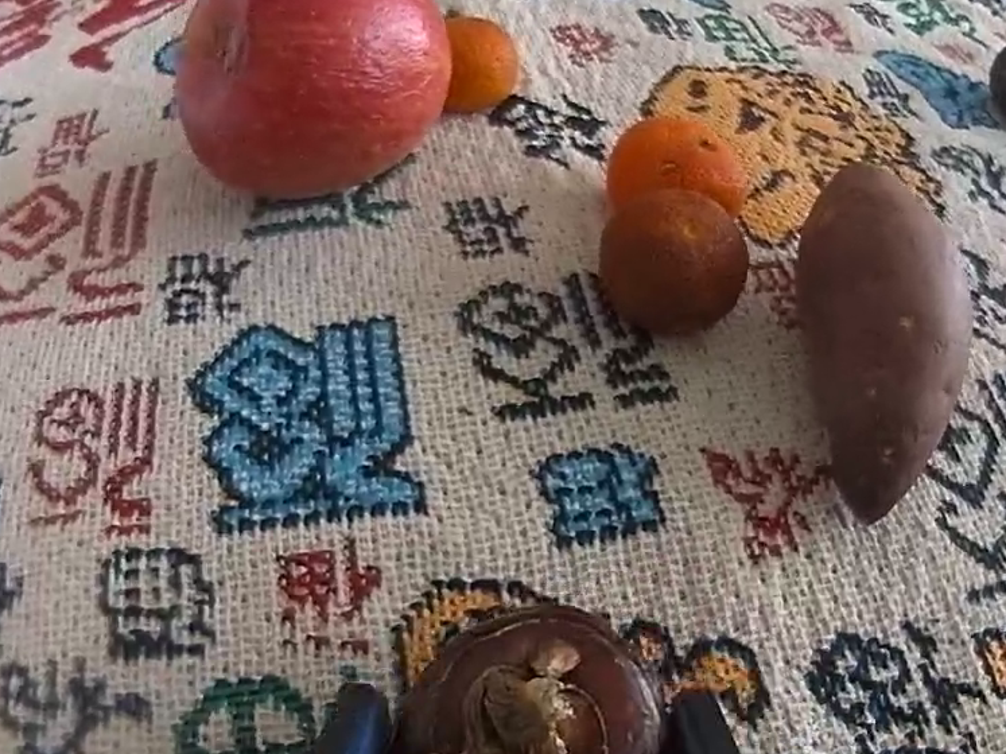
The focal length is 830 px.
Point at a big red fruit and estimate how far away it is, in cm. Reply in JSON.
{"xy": [318, 45], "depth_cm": 14.7}
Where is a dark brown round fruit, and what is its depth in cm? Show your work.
Pixel: (669, 251)
Edge pixels: (599, 261), (748, 261)
Apparent span = 748 - 599 = 149 px
True span ≈ 3.1 cm
Depth = focal length * true span / apparent span = 830 * 3.1 / 149 = 17.3 cm
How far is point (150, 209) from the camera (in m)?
0.188
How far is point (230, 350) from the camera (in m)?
0.165
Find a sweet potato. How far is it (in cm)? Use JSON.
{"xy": [880, 282], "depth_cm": 14.6}
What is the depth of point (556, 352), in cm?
17.0
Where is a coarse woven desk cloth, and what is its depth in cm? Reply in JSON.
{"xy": [154, 451], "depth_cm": 15.1}
